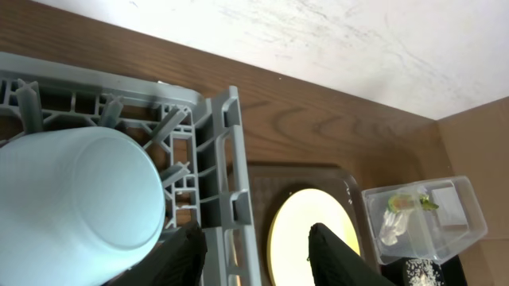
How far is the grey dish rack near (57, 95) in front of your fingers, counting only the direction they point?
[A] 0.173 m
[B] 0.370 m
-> [A] 0.173 m
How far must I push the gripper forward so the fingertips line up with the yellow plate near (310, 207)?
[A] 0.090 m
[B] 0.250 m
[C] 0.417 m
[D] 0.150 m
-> [B] 0.250 m
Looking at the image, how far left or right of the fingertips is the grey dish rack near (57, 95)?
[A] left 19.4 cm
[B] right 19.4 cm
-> [A] left 19.4 cm
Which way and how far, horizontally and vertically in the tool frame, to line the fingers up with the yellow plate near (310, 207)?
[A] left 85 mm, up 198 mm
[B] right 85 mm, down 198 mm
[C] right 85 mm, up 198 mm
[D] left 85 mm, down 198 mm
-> [B] right 85 mm, down 198 mm
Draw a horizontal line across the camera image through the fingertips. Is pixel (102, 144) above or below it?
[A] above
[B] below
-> [A] above
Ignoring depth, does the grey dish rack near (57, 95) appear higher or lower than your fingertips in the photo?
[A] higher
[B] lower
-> [A] higher
